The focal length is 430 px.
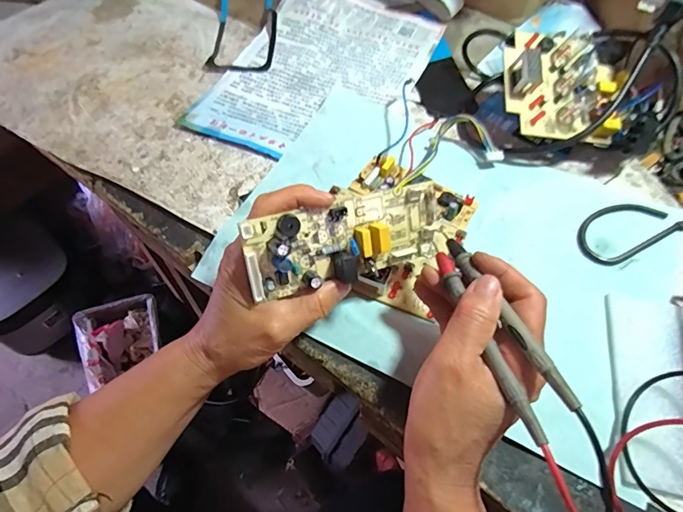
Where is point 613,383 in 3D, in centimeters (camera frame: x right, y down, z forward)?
(19.0, 8.9, 29.8)

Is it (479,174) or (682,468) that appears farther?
(479,174)

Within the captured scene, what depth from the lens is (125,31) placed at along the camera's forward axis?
0.555 metres

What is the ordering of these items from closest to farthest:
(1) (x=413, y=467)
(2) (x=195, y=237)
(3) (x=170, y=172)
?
(1) (x=413, y=467)
(2) (x=195, y=237)
(3) (x=170, y=172)

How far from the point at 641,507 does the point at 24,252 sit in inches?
53.20

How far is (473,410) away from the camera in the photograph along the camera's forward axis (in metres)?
0.226

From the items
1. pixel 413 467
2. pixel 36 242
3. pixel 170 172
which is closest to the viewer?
pixel 413 467

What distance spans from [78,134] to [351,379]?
0.388 m

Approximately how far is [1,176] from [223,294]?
538 millimetres

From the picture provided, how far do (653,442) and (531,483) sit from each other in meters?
0.084

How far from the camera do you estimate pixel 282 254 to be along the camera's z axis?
0.256 metres

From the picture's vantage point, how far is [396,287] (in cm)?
34.0

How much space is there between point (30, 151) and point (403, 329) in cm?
61.4

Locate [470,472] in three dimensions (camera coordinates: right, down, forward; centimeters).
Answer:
(7.1, 11.8, 23.2)

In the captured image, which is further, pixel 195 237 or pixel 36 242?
pixel 36 242

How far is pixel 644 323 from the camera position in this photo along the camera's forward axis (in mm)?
322

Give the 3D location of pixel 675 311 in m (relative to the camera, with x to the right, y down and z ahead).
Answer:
(0.258, 0.043, 0.329)

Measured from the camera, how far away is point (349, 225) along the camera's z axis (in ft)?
0.948

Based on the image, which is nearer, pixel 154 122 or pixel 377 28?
pixel 154 122

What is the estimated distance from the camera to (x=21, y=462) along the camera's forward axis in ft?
0.901

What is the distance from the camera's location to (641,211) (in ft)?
1.251

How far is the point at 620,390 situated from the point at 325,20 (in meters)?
0.505

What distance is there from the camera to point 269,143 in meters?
0.437
